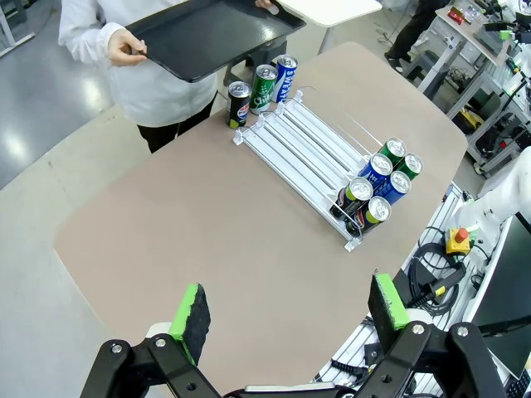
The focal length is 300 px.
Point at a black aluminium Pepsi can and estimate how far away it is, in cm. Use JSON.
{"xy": [238, 101], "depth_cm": 63.8}
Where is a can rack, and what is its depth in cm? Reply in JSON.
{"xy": [316, 161], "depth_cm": 73.1}
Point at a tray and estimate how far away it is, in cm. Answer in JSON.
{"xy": [196, 36], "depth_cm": 54.6}
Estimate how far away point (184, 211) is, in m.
0.624
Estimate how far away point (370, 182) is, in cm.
61.2
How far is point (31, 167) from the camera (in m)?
1.471
